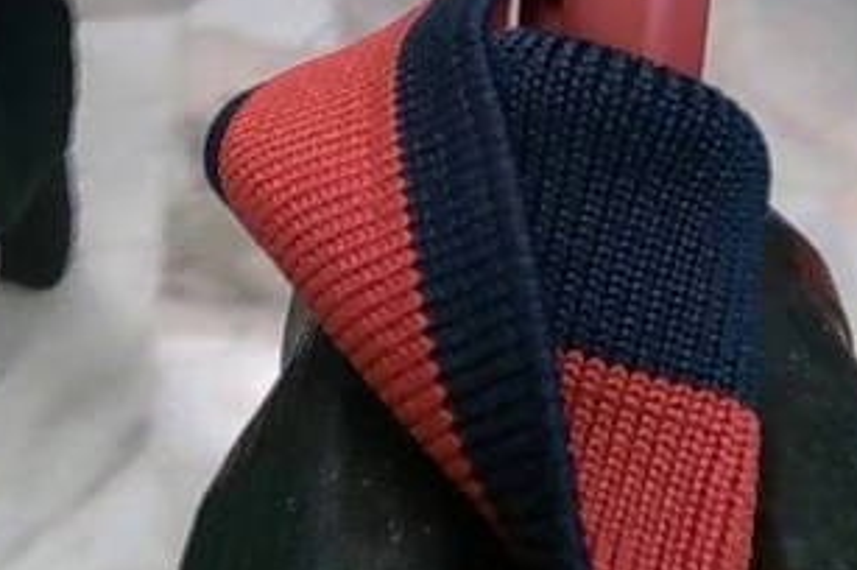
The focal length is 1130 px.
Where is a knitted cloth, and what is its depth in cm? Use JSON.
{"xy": [512, 219], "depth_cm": 5.7}
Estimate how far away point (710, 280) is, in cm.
5.9
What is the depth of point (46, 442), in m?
0.90
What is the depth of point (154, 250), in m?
1.00
